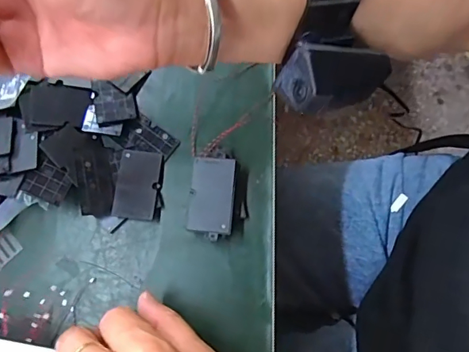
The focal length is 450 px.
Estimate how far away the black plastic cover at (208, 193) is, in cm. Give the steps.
Opposite edges: (222, 158), (214, 239)
True span: about 5.5 cm
Span in pixels = sqrt((222 - 214)^2 + (239 - 158)^2) = 81 px
Distance from the camera = focal length * true span / span in pixels = 450 * 5.5 / 81 = 30.6 cm
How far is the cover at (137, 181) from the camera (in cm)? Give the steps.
Opposite edges: (142, 151), (132, 219)
True span: about 4.9 cm
Span in pixels = sqrt((142 - 132)^2 + (219 - 151)^2) = 69 px
Distance from the camera = focal length * true span / span in pixels = 450 * 4.9 / 69 = 32.0 cm
